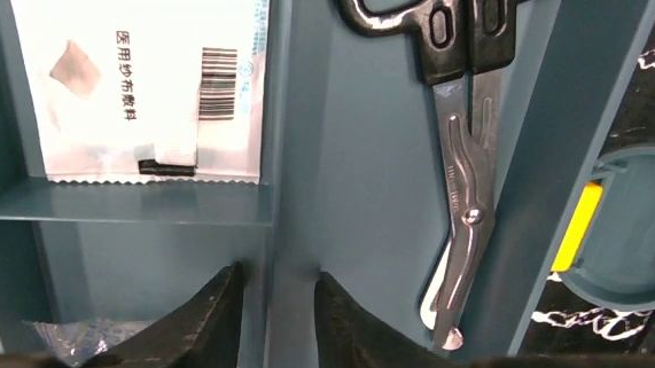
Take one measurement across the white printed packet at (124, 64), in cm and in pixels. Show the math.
Real size ~ 5.9 cm
Opposite edges: (25, 64), (264, 64)
Apparent size = 264 - 25 = 239 px
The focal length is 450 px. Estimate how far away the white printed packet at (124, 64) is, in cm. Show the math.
Distance from the camera = focal length * real size / apparent size = 450 * 5.9 / 239 = 11.1 cm
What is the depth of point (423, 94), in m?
0.124
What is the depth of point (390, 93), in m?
0.123
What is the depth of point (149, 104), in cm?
11.7
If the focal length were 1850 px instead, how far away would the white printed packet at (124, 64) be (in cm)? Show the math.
Distance from the camera = focal length * real size / apparent size = 1850 * 5.9 / 239 = 45.7 cm
